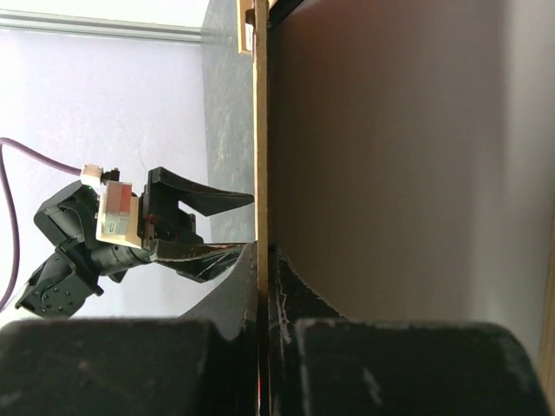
Operator: Of pixel [26, 269] and pixel [475, 16], which sits deeper in the scene?
Robot: It would be pixel [26, 269].
Operator: Of pixel [401, 207] and pixel [486, 49], which sits deeper in the scene?
Robot: It would be pixel [401, 207].
Operator: Of pixel [109, 262] and pixel [428, 256], which sits deeper in the scene?
Robot: It would be pixel [109, 262].
Operator: Depth reading at pixel [367, 74]? Roughly is fine.
Robot: It's 9 inches away.
Operator: Please determine how far apart pixel [428, 256] and pixel [486, 49] are. Roughly is fine.
Robot: I'd say 4 inches.
